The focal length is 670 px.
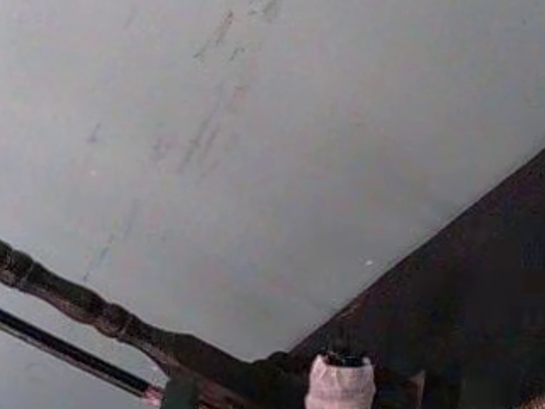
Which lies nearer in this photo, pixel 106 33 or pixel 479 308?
pixel 479 308

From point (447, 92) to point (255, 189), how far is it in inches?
5.85

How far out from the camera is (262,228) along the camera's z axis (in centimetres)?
47.4

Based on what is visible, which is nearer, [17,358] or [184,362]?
[184,362]

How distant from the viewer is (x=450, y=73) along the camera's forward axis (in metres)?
0.347

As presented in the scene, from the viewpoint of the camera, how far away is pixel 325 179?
424 millimetres

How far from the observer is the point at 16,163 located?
48.8 cm

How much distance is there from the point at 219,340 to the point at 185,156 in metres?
0.219

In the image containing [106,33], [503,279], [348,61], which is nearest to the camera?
[503,279]

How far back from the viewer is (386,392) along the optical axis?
1.000ft

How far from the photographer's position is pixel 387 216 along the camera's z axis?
0.435 metres

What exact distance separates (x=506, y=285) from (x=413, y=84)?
4.59 inches

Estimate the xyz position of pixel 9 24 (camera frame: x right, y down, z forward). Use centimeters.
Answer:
(-15.4, -10.6, 39.4)

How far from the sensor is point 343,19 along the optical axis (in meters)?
0.339

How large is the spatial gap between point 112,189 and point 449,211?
0.235 m

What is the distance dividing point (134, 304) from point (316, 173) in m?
0.247

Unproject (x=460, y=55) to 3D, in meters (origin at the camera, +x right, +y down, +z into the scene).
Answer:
(0.097, -0.077, 0.337)

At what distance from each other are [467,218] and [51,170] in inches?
11.40

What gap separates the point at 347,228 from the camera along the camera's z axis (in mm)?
453

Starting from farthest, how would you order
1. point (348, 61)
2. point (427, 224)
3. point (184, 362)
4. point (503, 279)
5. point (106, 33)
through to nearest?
point (427, 224) > point (106, 33) > point (348, 61) > point (503, 279) > point (184, 362)

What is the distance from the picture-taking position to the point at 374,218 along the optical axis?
17.29 inches

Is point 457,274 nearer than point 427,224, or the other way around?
point 457,274

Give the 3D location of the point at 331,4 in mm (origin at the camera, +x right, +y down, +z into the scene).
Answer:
(30, -102, 335)
